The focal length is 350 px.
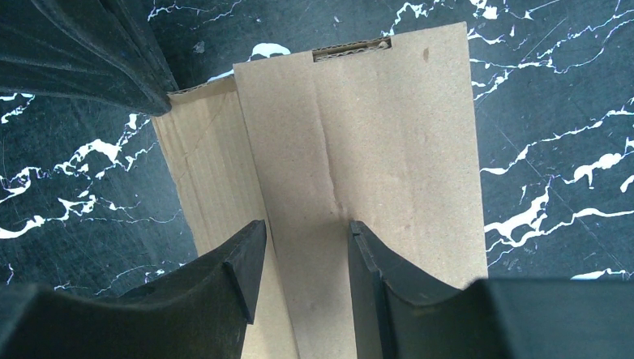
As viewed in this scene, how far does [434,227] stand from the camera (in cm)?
14.9

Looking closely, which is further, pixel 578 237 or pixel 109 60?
pixel 578 237

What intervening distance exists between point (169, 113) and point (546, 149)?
0.204 metres

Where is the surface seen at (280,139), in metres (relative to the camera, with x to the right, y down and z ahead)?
(-0.014, -0.016, 0.139)

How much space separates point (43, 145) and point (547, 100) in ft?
0.888

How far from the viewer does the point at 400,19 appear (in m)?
0.179

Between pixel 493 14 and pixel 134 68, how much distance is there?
17.1 cm

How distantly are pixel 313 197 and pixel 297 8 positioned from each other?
0.321 feet

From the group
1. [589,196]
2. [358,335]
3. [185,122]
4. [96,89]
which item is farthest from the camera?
[589,196]

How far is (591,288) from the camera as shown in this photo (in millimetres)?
32

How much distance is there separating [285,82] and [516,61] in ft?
0.431

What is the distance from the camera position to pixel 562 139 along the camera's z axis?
7.66 inches

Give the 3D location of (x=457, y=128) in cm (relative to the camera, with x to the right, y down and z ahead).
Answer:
(5.6, -2.0, 14.0)

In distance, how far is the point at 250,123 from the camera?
0.136 meters

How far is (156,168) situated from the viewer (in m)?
0.189

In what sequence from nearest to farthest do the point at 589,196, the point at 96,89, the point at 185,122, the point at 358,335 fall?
the point at 358,335 < the point at 96,89 < the point at 185,122 < the point at 589,196

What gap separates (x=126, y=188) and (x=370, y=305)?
0.161 m

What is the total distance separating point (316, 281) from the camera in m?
0.152

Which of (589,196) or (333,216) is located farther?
(589,196)

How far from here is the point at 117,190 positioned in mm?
190

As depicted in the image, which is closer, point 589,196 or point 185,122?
point 185,122

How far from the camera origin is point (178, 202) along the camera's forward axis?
19.3cm

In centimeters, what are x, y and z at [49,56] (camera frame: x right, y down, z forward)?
(-8.4, -3.9, 11.2)
